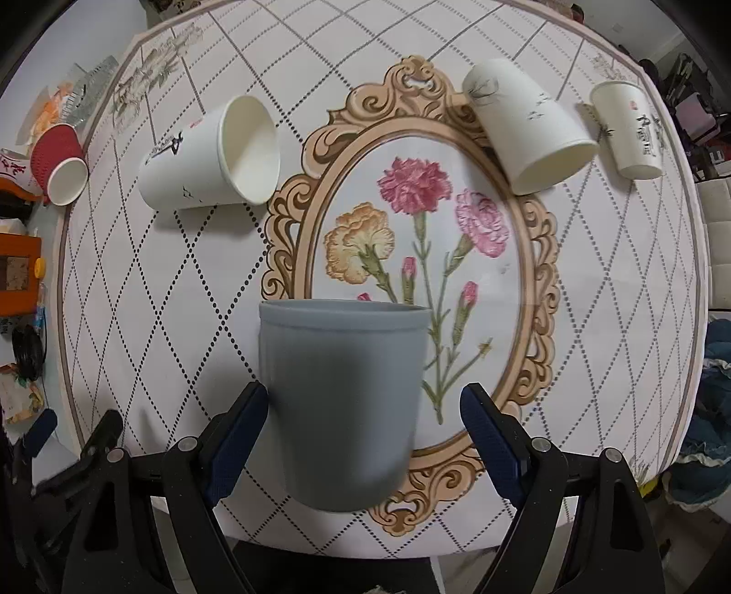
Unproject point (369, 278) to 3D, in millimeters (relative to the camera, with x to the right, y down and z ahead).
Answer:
(4, -20, 178)

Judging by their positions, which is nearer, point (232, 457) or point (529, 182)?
point (232, 457)

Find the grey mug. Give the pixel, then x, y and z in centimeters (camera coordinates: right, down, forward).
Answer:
(343, 402), at (-0.7, 3.3, 9.6)

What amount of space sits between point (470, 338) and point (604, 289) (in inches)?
5.37

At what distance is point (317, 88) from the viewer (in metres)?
0.171

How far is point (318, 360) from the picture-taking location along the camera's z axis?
0.309 ft

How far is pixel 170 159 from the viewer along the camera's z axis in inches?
4.71

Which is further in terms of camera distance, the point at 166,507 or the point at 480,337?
the point at 166,507

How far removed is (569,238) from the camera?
0.171 meters

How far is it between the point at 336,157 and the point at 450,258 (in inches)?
4.09

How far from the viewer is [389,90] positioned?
0.169 meters

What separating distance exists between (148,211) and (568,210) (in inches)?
13.70

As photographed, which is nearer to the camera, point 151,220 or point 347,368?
point 347,368

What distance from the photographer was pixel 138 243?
18.2 cm

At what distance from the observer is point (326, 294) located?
17.9 cm

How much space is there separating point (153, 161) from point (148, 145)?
0.114 metres

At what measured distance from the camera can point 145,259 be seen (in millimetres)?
183

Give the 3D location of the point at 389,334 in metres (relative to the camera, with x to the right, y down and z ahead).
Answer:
(0.009, 0.008, 0.096)
